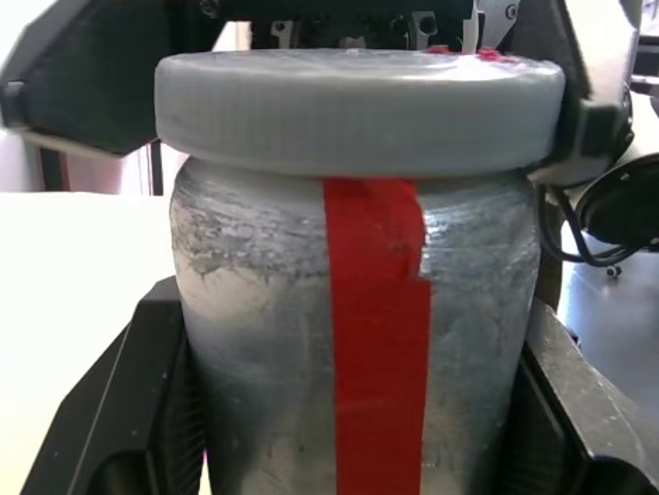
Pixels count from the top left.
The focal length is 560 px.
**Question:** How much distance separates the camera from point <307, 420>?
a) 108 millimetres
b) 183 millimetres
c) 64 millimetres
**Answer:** c

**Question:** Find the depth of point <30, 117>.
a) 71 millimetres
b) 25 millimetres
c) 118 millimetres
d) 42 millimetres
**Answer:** a

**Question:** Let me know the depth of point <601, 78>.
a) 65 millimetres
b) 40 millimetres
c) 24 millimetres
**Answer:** a

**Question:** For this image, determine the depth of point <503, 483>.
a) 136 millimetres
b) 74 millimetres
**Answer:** b

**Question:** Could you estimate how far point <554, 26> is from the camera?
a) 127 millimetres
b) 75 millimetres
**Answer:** b

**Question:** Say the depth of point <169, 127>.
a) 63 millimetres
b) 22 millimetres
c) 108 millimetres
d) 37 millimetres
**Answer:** a

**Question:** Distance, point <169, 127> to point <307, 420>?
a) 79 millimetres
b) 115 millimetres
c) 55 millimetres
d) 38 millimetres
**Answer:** d

